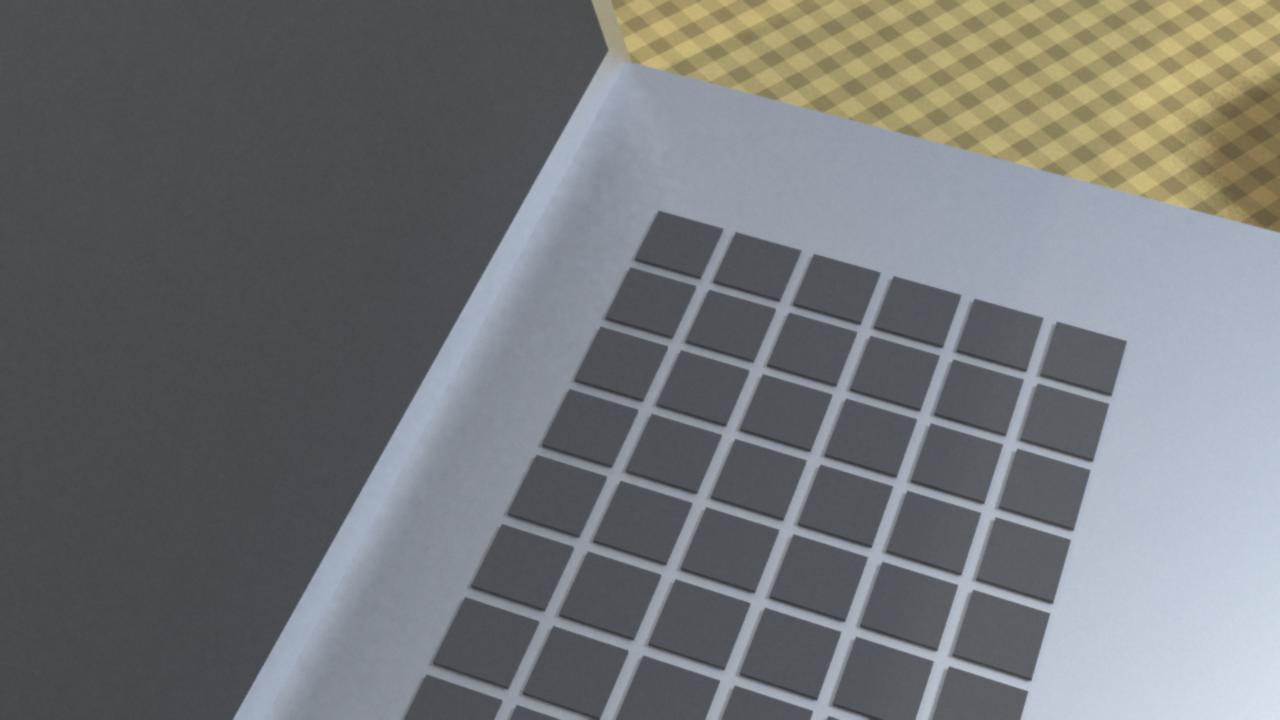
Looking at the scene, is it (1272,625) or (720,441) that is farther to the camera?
(720,441)

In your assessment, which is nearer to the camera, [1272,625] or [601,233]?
[1272,625]

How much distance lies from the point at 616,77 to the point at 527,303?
0.077 meters

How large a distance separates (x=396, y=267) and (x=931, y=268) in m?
0.126

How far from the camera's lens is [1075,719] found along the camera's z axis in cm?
39.3

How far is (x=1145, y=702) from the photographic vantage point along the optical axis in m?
0.395

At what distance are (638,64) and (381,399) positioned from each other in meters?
0.133

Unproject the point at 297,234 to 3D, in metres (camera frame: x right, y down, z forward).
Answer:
(-0.065, -0.024, 0.387)

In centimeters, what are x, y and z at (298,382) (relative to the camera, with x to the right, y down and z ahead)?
(-6.6, 0.4, 39.1)

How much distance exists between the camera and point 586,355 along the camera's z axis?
1.467 feet

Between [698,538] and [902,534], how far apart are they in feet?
0.138

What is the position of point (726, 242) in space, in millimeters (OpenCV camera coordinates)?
(20, -27, 471)

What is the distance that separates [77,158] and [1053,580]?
0.208m

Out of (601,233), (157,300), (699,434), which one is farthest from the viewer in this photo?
(601,233)

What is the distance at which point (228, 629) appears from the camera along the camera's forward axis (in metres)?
0.377

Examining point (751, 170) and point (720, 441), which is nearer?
point (720, 441)

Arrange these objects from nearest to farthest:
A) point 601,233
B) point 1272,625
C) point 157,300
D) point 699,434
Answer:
point 157,300
point 1272,625
point 699,434
point 601,233

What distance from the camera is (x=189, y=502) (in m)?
0.363

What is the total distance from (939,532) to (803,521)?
28 mm

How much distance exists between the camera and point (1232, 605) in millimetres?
410

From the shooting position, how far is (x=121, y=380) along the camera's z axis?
0.344 m

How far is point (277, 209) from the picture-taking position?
38.0 centimetres

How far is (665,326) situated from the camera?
1.486ft
